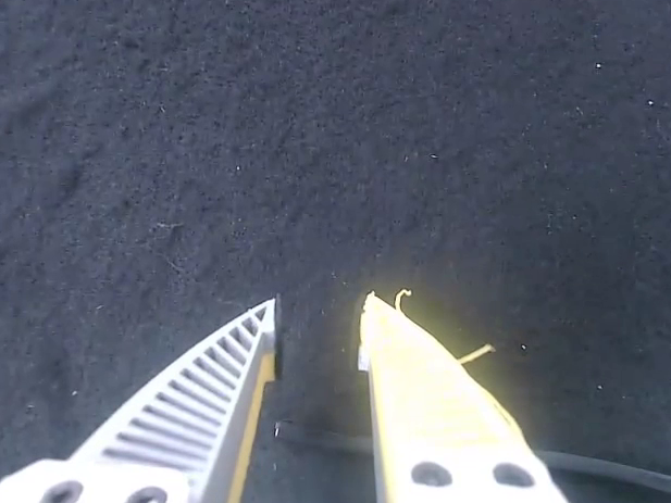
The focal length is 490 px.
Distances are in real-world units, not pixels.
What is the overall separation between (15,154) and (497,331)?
0.181 m

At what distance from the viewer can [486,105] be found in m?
0.195

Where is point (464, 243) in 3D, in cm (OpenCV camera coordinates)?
(4.6, -0.3, 17.5)

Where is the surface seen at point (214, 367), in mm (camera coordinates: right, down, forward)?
(-25, 24, 102)

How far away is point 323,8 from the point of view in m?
0.208

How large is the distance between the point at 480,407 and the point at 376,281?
0.082 m

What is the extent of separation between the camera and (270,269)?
0.553ft

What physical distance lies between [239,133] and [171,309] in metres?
0.070

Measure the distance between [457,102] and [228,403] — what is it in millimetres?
151

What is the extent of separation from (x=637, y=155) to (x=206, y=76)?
0.169 metres

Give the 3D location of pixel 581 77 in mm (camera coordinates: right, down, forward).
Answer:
(99, -70, 202)

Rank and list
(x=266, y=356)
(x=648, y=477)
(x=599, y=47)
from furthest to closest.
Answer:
(x=599, y=47), (x=648, y=477), (x=266, y=356)

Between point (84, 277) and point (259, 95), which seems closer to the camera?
point (84, 277)

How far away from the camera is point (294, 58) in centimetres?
19.9

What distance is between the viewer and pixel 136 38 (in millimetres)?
198

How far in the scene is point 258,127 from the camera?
187mm

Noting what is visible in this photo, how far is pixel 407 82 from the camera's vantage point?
197 millimetres

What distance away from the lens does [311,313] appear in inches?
6.47

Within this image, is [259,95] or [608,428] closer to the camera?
[608,428]

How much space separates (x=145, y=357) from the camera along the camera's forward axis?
158 millimetres

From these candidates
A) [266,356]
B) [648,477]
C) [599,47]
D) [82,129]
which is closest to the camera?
[266,356]

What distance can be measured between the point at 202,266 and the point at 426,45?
12.8cm

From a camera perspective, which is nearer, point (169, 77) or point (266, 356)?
point (266, 356)
